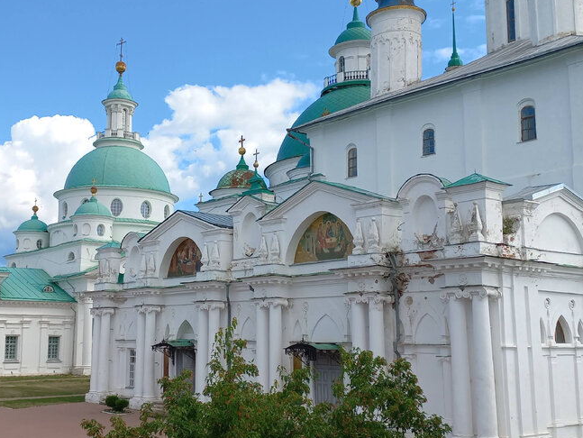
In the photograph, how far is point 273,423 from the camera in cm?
839

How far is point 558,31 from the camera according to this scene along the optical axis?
28323mm

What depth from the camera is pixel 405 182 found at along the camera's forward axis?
2423 cm

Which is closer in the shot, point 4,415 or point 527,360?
point 527,360

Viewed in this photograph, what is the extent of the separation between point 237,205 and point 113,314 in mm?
10711

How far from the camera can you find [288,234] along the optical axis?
91.5 feet

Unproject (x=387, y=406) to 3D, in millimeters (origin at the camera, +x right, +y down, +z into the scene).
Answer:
(1134, 2262, 8987)

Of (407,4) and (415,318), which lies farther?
(407,4)

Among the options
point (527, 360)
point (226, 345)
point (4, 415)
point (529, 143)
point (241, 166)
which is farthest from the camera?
point (241, 166)

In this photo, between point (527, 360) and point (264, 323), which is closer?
point (527, 360)

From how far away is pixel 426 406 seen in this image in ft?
75.6

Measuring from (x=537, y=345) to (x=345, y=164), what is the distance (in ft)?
39.8

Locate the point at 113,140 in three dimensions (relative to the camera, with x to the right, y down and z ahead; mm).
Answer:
(-17352, -7692, 70327)

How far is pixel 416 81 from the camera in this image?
33.3m

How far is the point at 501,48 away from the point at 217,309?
1585 cm

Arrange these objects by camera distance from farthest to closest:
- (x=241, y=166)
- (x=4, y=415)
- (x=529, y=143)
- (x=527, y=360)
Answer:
1. (x=241, y=166)
2. (x=4, y=415)
3. (x=529, y=143)
4. (x=527, y=360)

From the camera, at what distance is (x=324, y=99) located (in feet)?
138

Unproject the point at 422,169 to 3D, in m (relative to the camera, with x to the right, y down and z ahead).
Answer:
(4.94, -1.88, 28.58)

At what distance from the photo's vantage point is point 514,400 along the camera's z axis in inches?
843

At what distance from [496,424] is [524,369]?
1.91 metres

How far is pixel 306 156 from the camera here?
138ft

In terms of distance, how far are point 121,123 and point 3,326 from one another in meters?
24.8

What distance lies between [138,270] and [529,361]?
798 inches
